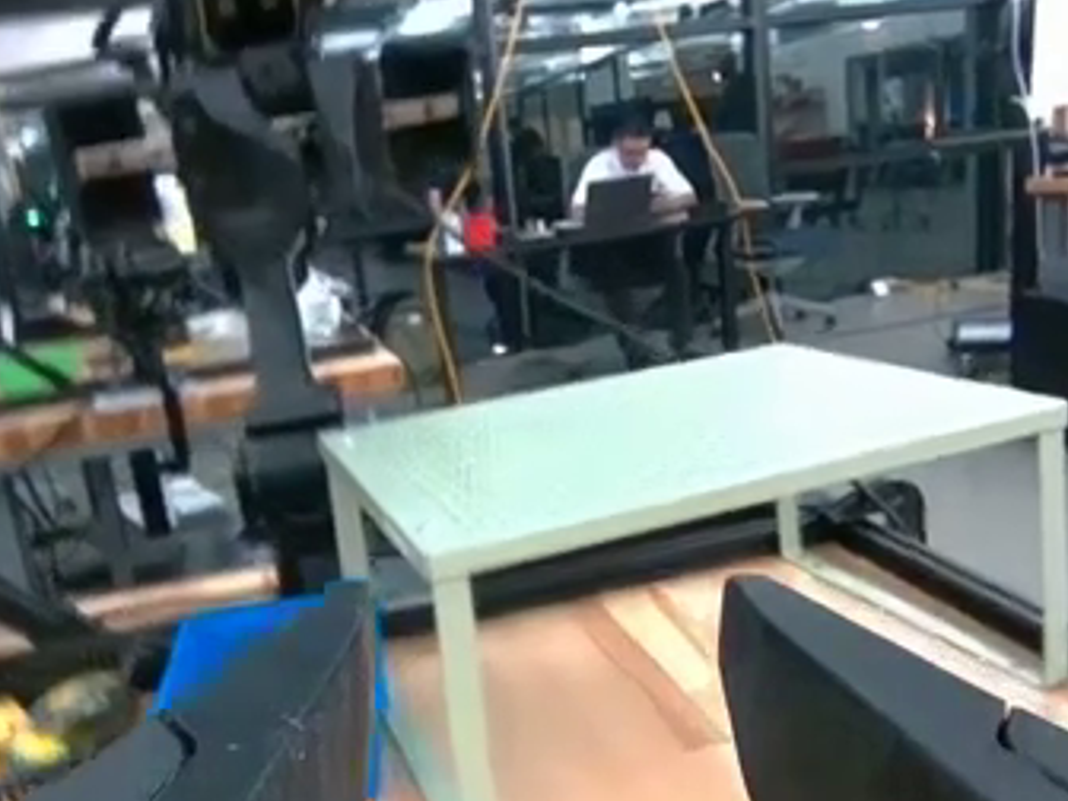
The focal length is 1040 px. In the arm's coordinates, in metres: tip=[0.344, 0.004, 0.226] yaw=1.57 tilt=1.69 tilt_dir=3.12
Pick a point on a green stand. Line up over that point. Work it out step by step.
Green stand: at (700, 456)
Going straight down, the gripper lands: below the picture
Error right in the picture ~ 0.080 m
Error up in the picture ~ 0.358 m
Picture right, in the arm's axes = (cos(yaw), sin(yaw)) = (cos(1.57), sin(1.57)) = (0.001, 1.000)
Picture up, in the arm's axes = (-sin(yaw), cos(yaw)) = (-1.000, 0.001)
Move = error right * picture right + error up * picture up = 0.080 * (0.001, 1.000) + 0.358 * (-1.000, 0.001) = (-0.358, 0.080) m
New position = tip + move = (0.344, 0.004) + (-0.358, 0.080) = (-0.014, 0.084) m
Length of the move = sqrt((-0.358)**2 + 0.080**2) = 0.367 m
Lined up already (within 0.02 m)? 0.367 >= 0.02, so no
